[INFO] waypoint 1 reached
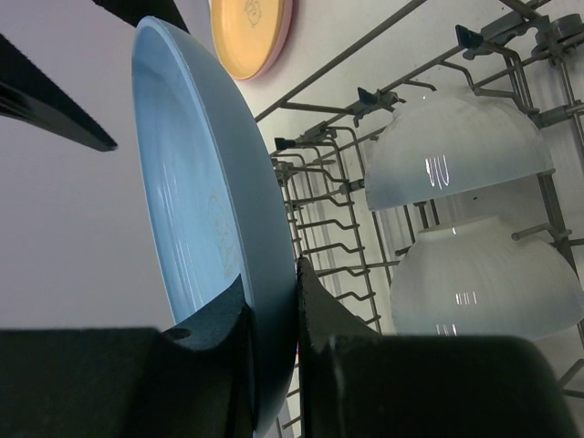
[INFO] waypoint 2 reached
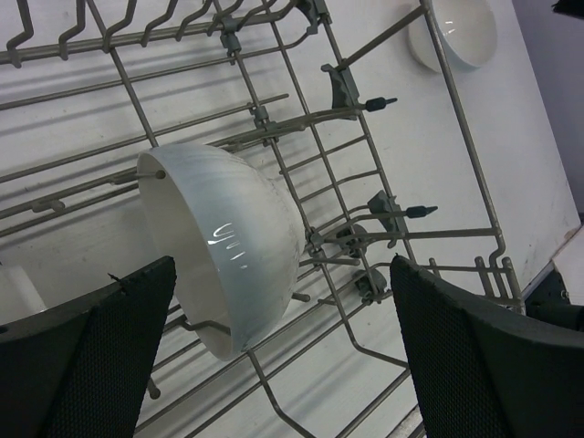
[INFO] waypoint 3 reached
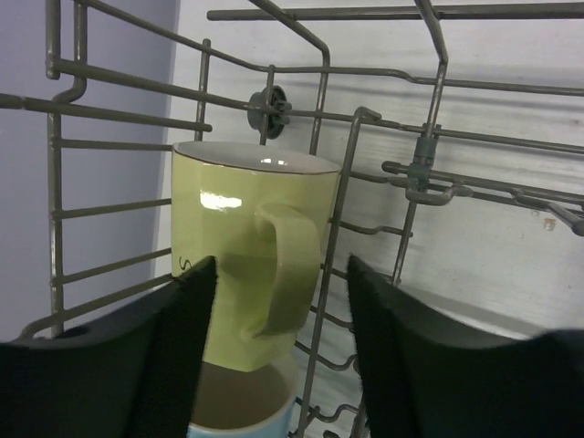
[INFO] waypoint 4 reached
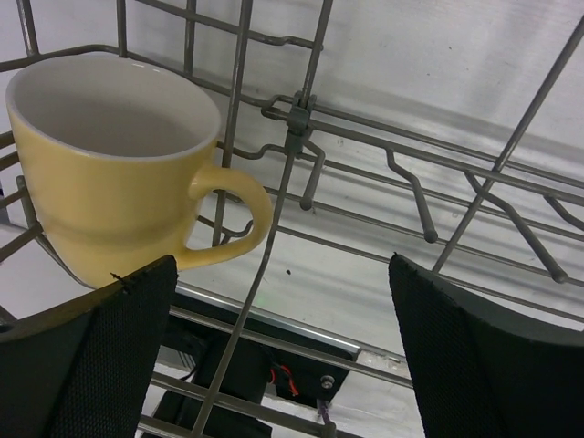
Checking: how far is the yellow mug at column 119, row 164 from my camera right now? 12.5cm.
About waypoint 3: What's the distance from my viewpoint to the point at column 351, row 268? 13.1cm.
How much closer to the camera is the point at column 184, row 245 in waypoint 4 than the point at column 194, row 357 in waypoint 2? 9.9cm.
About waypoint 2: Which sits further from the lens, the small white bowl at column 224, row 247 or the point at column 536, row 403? The small white bowl at column 224, row 247.
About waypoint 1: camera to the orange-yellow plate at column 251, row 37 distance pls 54.3cm.
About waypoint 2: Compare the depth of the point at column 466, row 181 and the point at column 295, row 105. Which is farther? The point at column 466, row 181.
